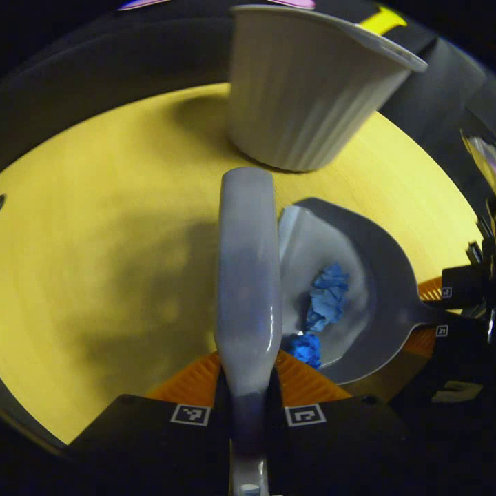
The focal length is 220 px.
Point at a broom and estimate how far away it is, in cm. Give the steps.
Location: (247, 275)
Opposite edges: (215, 330), (279, 333)
Apparent size = sqrt((279 - 215)**2 + (333 - 330)**2) = 64 px
Physical size ~ 3.2 cm
Distance = focal length * physical size / apparent size = 220 * 3.2 / 64 = 11.0 cm
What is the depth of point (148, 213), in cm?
21.6
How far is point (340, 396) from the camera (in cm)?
7.9
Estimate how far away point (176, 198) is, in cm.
22.5
